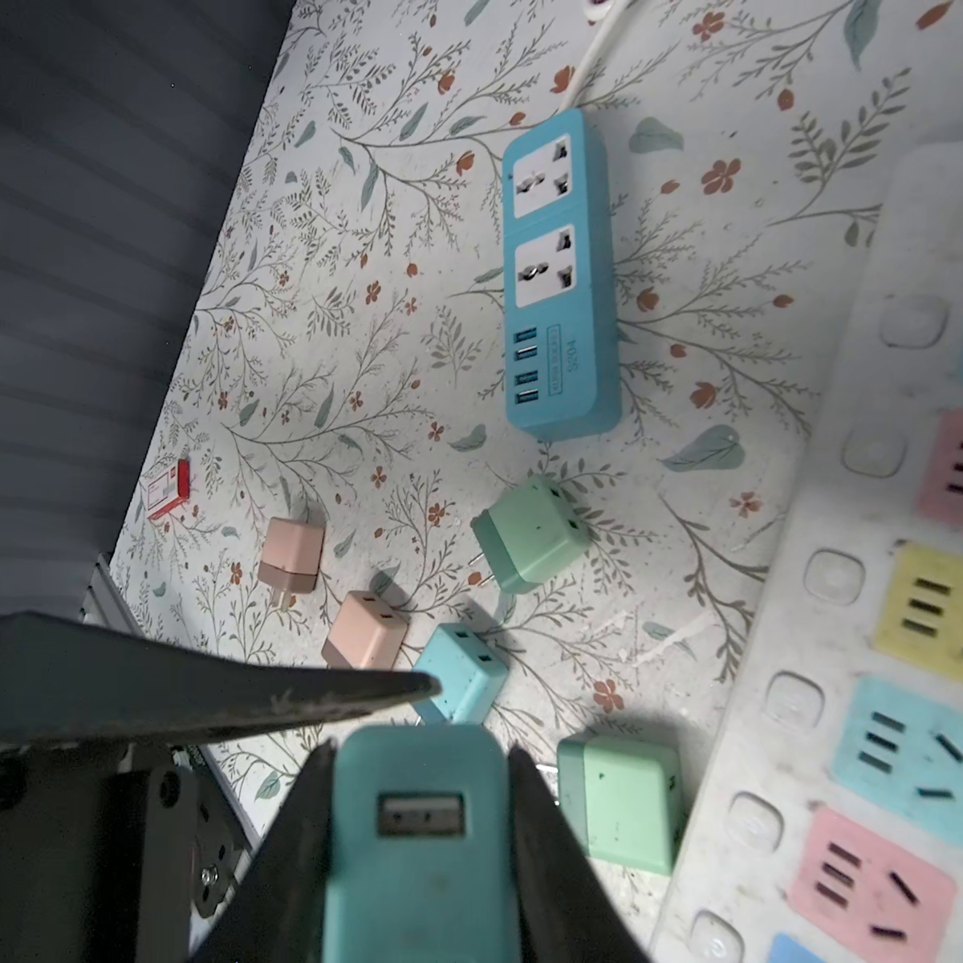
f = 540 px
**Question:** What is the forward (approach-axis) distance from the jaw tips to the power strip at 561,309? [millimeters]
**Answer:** About 211 millimetres.

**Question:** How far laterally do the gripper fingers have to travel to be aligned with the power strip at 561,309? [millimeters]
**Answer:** Right 72 millimetres.

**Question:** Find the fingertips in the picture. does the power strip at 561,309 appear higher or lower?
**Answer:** Higher.

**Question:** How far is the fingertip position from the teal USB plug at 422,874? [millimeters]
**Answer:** About 22 millimetres.

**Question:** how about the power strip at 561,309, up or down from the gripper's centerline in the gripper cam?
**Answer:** Up.

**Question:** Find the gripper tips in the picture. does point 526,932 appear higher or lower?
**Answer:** Lower.

